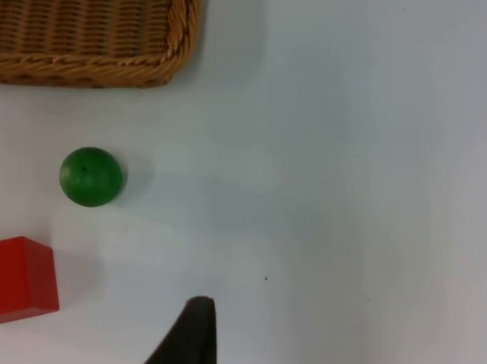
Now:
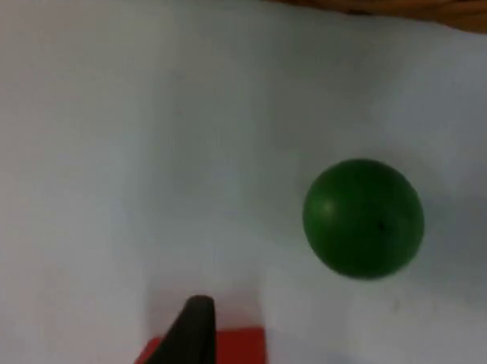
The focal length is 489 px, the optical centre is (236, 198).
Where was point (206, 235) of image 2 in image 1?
[22, 206]
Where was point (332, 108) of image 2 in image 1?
[90, 135]
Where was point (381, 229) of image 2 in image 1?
[86, 173]
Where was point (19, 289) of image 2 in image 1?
out of view
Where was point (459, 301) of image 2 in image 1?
[159, 223]
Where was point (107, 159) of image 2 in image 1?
out of view
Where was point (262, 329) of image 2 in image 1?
[51, 249]
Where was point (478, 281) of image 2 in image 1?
[169, 211]
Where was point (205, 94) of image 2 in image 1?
[24, 135]
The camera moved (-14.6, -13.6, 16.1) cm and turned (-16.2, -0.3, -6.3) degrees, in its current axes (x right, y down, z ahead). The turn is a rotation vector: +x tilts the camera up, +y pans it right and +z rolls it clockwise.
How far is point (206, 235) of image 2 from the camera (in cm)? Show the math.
Match in image 1: (22, 206)
Lens distortion: small
Corrected for the turn = (22, 206) rotated by (16.2, 0.3, 6.3) degrees = (24, 40)
Shift in y = 40 - 235 = -195 px
Pixels from centre = 40 - 198 = -158 px
Depth = (focal length * move down - pixels from centre * move ahead) / shift = (489 * (-13.6) - (-158) * 16.1) / (-195) = (-6650.4 - (-2543.8)) / (-195) = -4106.6 / (-195) = 21.1 cm
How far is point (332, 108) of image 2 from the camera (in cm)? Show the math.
Match in image 1: (90, 135)
Lens distortion: small
Corrected for the turn = (90, 135) rotated by (16.2, 0.3, 6.3) degrees = (97, -32)
Shift in x = 97 - 332 = -235 px
Pixels from centre = 97 - 236 = -139 px
Depth = (focal length * move right - pixels from centre * move ahead) / shift = (489 * (-14.6) - (-139) * 16.1) / (-235) = (-7139.4 - (-2237.9)) / (-235) = -4901.5 / (-235) = 20.9 cm
